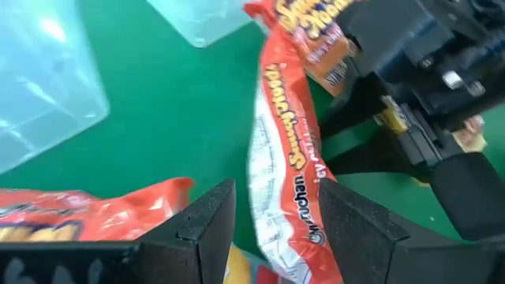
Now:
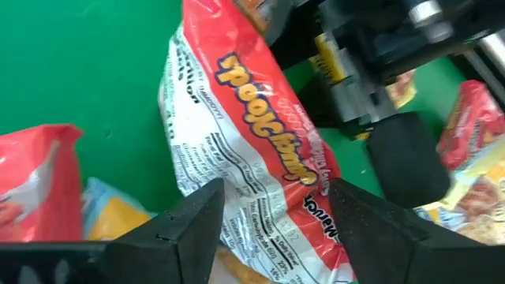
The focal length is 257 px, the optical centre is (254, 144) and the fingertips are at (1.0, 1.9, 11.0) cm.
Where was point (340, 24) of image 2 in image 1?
[395, 89]
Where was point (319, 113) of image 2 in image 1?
[384, 158]
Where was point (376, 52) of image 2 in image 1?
[432, 106]
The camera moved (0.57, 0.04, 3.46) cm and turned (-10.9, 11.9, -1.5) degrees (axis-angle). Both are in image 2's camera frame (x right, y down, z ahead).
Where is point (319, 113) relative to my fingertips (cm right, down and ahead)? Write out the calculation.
Same point in image 1: (384, 158)
Lens distortion: small
With the camera's turn undone = (384, 158) rotated by (10.9, -11.9, 1.5) degrees = (323, 112)
Disparity in x = 323 - 319 = 4 px, too small to triangulate
Estimated depth ~ 15.8 cm
Right of the camera = (x - centre x) * depth / focal length = (319 - 254) * 15.8 / 257 = 4.0 cm
Down from the camera = (y - centre y) * depth / focal length = (113 - 144) * 15.8 / 257 = -1.9 cm
From the fingertips = (right, down, depth) - fingertips = (4.0, -1.9, 15.8) - (1.0, 1.9, 11.0) = (3.0, -3.8, 4.8) cm
Between the fingers? no
